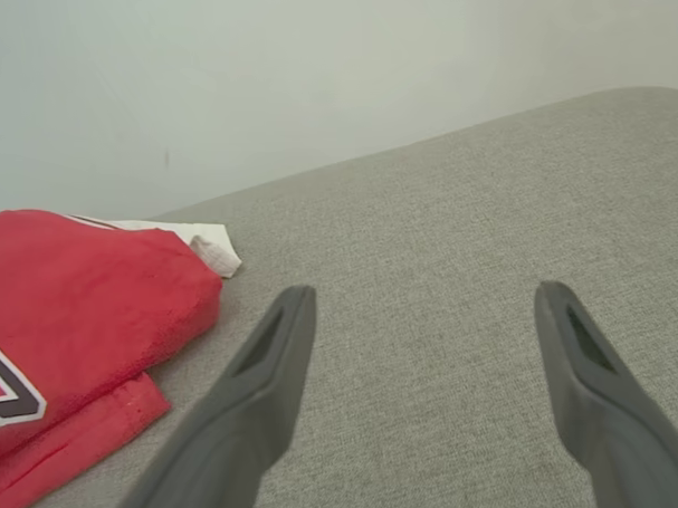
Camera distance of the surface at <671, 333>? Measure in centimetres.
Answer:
20.1 centimetres
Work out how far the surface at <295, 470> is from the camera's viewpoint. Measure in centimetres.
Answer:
20.8 centimetres
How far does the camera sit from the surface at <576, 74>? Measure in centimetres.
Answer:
60.5 centimetres
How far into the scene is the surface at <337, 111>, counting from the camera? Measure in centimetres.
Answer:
62.3 centimetres
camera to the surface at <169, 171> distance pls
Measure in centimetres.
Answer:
64.9 centimetres
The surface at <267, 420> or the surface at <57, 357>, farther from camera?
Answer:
The surface at <57, 357>
